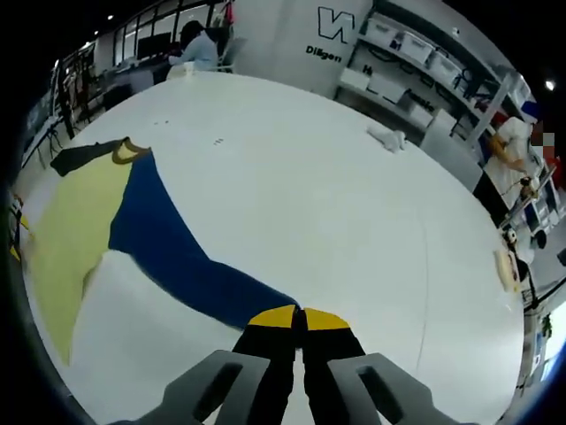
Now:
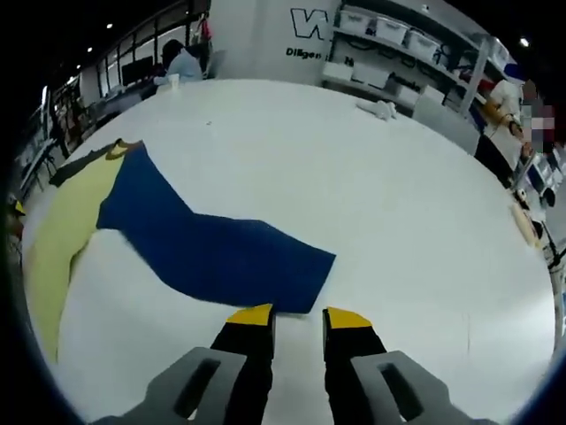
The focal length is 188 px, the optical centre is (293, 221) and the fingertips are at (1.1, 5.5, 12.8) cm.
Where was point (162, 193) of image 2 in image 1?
[167, 215]
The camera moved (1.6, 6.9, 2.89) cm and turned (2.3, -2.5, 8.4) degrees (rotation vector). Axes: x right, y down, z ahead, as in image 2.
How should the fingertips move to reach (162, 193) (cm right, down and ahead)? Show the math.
Match in image 1: (167, 215)
Lens distortion: too large to triangulate
Depth ≈ 19.2 cm
Right of the camera ≈ -16.5 cm
Down from the camera ≈ -3.6 cm
Offset = (right, down, depth) - fingertips = (-16.5, -3.6, 19.2) - (1.1, 5.5, 12.8) = (-17.6, -9.1, 6.4) cm
Between the fingers? no
